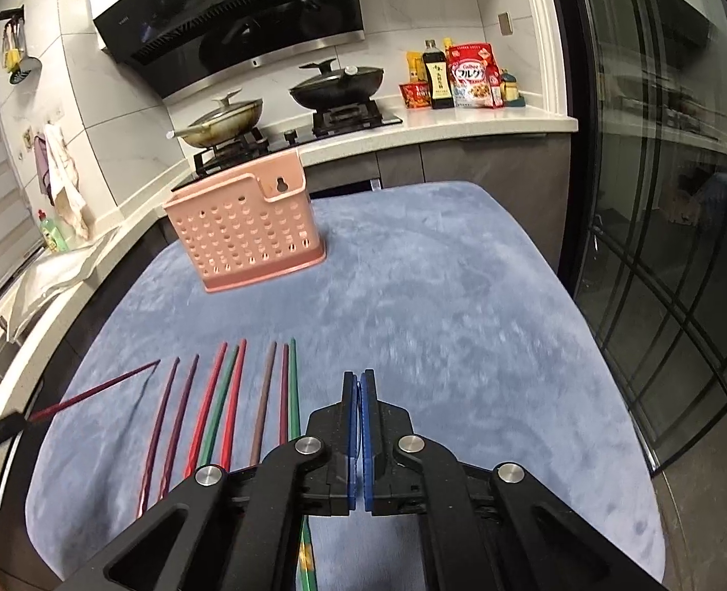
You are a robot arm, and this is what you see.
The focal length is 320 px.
### How much is the distance from the spot at pixel (x=126, y=183) to the spot at pixel (x=371, y=363)?
A) 25.2 cm
B) 107.8 cm
C) 52.1 cm
B) 107.8 cm

### Can you tell how far the spot at pixel (x=457, y=171) is from the camera?
A) 25.5 cm
B) 150.0 cm
C) 83.1 cm
D) 46.0 cm
C) 83.1 cm

### Can you tell how far the spot at pixel (x=126, y=183) is from the camera?
A) 190.9 cm
B) 53.6 cm
C) 125.0 cm
D) 81.9 cm
D) 81.9 cm

### At what distance from the camera does the spot at pixel (x=547, y=531) appear?
A) 4.9 cm
B) 8.5 cm
A) 4.9 cm

